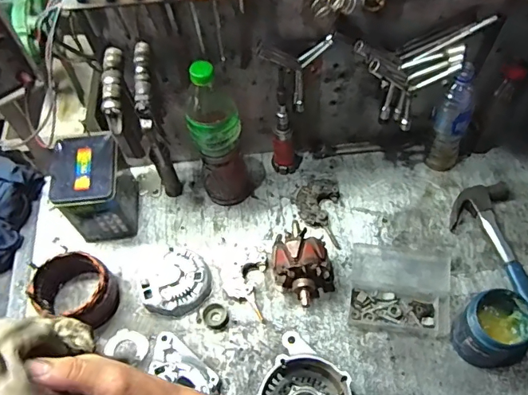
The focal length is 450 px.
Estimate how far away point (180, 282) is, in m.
0.720
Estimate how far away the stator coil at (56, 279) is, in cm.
71.2
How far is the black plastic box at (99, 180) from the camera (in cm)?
76.0
